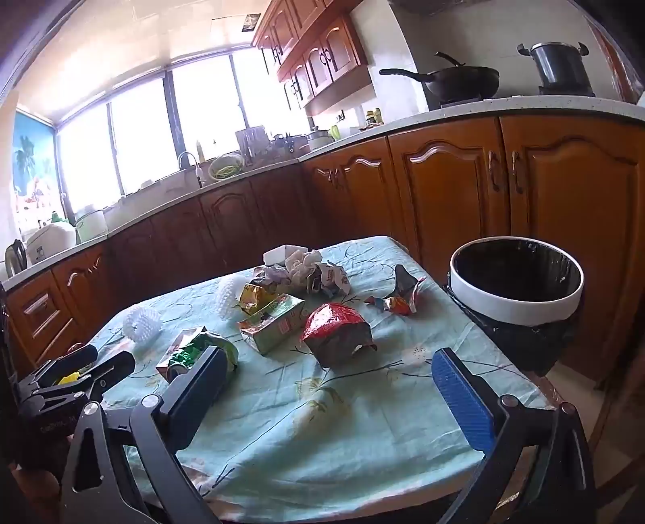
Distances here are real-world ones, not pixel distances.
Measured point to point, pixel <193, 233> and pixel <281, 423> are 148.8 cm apart.
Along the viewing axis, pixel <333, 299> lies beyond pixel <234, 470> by 21.5 cm.
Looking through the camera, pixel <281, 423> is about 18.0 cm away.
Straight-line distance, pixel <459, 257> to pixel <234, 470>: 35.9 cm.
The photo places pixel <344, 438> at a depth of 15.6 cm.
